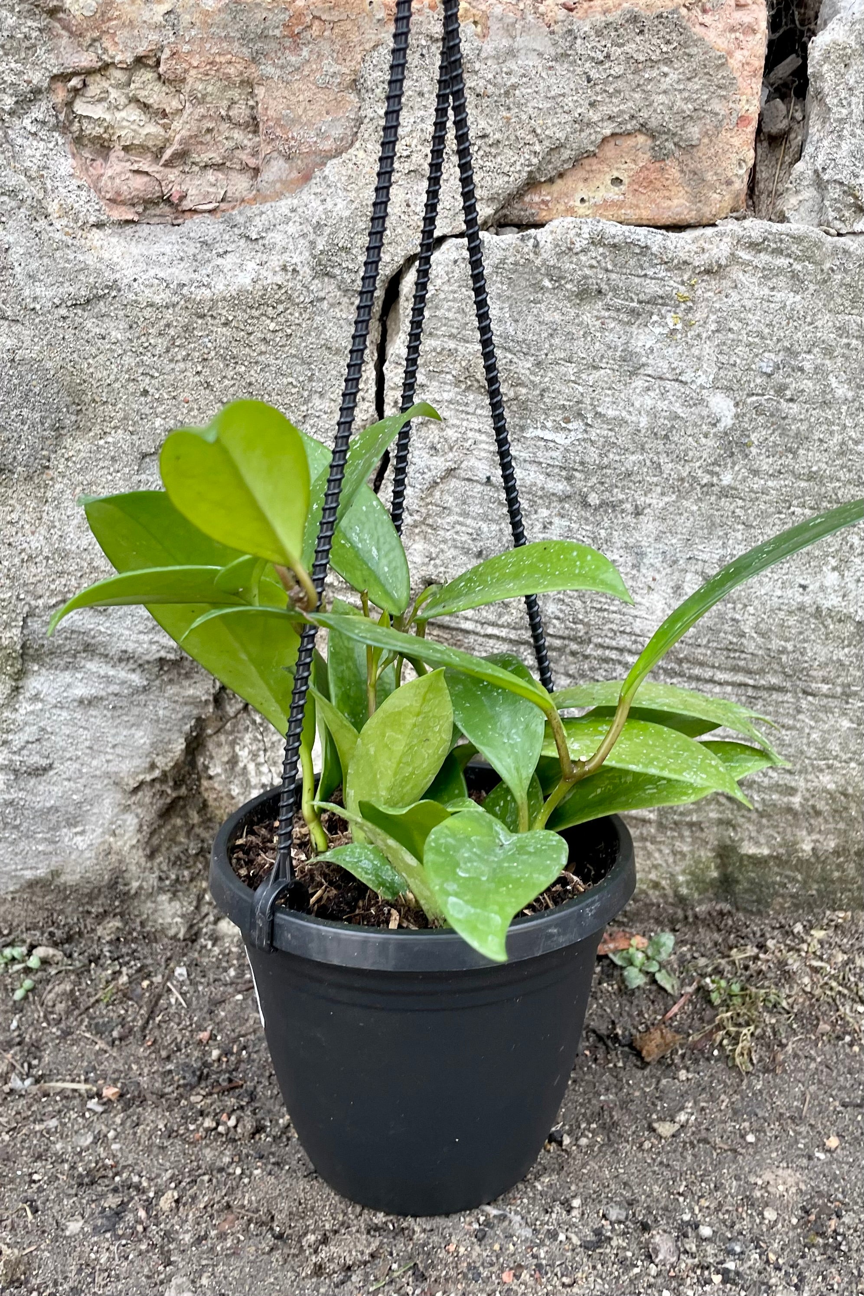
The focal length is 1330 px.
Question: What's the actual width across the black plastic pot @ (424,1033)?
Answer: ~17.0 centimetres

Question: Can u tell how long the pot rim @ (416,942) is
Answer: ~13.7 centimetres

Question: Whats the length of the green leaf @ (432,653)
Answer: ~8.2 centimetres

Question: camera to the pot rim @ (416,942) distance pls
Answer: ~45.6 centimetres

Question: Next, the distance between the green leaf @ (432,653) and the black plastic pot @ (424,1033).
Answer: ~14.8 centimetres

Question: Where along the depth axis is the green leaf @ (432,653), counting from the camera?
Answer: ~42.9 centimetres

